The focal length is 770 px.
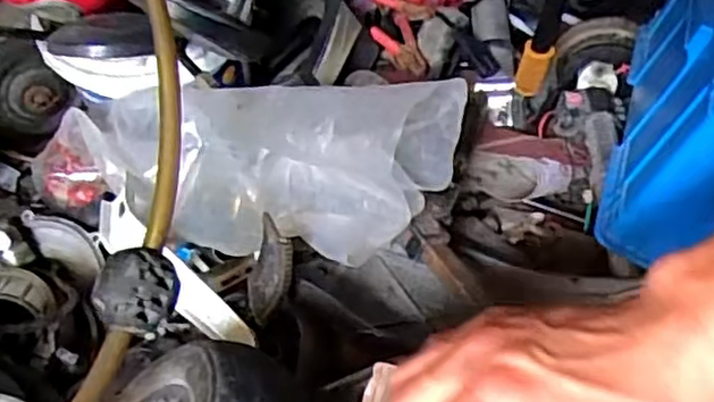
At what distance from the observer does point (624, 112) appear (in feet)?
2.370

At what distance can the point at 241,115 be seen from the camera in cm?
52.9

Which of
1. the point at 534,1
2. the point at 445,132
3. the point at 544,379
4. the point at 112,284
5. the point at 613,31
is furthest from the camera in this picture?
the point at 534,1

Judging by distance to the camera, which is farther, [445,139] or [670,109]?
[670,109]

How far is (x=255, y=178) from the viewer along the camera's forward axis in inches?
23.05

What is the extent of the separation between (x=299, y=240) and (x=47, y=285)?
0.644 ft

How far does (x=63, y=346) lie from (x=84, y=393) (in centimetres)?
18.0

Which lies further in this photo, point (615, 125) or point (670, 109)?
point (615, 125)

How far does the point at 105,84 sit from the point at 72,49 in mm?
78

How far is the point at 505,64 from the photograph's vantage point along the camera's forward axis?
81.3cm

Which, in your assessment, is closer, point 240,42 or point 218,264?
point 240,42

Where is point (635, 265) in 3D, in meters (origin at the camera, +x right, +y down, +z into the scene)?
(0.206, 0.047, 0.564)

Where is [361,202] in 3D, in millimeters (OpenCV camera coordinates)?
(3, 1, 515)

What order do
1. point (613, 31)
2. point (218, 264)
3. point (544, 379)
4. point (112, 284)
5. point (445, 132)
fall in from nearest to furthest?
point (544, 379) → point (112, 284) → point (445, 132) → point (218, 264) → point (613, 31)

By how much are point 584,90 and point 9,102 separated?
571 mm

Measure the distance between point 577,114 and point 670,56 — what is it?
0.314 feet

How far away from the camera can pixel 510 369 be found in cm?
30.5

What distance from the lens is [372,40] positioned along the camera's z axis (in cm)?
82.2

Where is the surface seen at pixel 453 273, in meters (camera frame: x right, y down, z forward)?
(0.067, 0.050, 0.532)

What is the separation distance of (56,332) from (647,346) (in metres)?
0.415

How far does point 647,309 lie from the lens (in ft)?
1.055

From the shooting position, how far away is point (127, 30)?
624 millimetres

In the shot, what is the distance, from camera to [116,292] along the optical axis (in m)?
0.386
